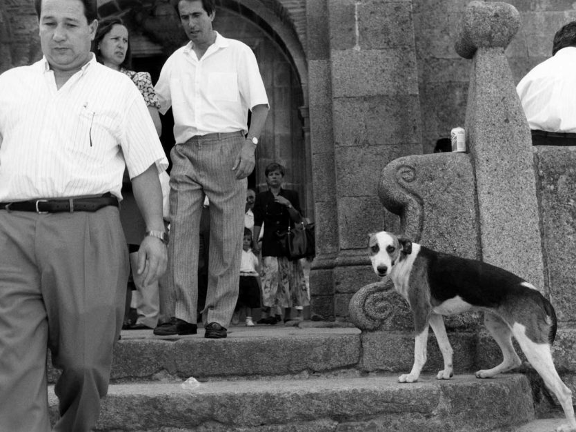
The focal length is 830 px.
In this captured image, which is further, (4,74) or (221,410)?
(221,410)

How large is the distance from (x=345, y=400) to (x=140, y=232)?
1.74 m

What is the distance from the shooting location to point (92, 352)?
314 cm

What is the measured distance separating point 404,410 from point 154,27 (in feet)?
26.1

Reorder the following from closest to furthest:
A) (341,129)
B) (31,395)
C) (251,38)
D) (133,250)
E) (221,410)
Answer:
(31,395) < (221,410) < (133,250) < (341,129) < (251,38)

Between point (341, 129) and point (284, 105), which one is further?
point (284, 105)

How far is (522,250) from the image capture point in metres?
5.31

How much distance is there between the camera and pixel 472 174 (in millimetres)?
5413

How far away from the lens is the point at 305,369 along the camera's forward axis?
516 centimetres

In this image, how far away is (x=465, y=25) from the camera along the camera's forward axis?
18.2 ft

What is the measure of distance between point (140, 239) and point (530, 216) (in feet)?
8.20

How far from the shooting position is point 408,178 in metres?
5.37

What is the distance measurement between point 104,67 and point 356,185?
569 centimetres

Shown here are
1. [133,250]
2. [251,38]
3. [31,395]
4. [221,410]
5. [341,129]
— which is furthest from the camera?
[251,38]

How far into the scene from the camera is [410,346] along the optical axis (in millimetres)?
5223

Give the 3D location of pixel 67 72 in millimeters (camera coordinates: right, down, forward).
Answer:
(-898, -584, 3401)

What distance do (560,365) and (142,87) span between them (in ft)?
10.7

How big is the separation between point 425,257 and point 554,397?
1172 millimetres

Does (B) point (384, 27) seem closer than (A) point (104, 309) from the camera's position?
No

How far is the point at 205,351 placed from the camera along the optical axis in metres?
5.10

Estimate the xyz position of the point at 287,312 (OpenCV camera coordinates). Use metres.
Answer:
(-0.01, 1.07, 9.22)

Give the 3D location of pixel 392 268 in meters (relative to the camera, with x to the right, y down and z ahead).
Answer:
(0.62, 0.31, 4.93)

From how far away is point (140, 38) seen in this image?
1128 cm
